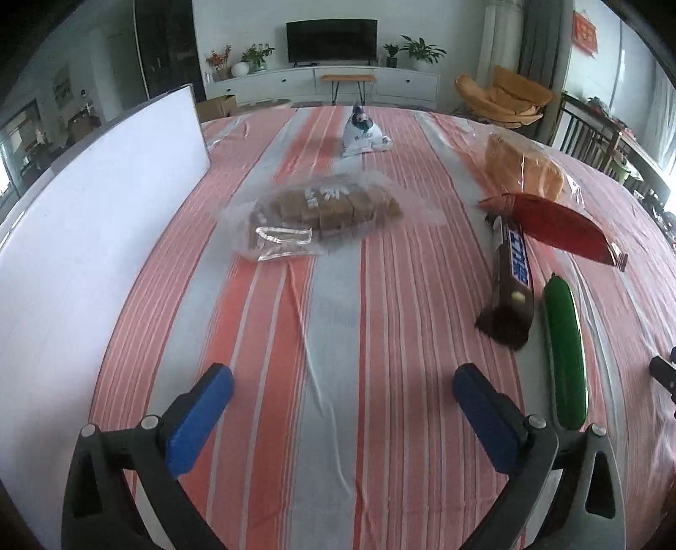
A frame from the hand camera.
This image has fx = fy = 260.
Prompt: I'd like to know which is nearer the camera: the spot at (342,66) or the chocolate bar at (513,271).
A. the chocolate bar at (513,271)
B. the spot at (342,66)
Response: A. the chocolate bar at (513,271)

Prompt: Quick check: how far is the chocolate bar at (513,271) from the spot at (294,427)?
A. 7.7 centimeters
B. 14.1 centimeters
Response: B. 14.1 centimeters

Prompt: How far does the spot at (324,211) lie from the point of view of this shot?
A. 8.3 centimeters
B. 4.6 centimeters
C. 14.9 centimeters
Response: C. 14.9 centimeters

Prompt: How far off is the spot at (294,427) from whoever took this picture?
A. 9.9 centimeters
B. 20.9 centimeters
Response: A. 9.9 centimeters

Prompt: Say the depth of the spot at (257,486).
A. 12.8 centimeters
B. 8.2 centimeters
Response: B. 8.2 centimeters

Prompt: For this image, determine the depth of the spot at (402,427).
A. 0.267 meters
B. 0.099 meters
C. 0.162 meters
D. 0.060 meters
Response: B. 0.099 meters

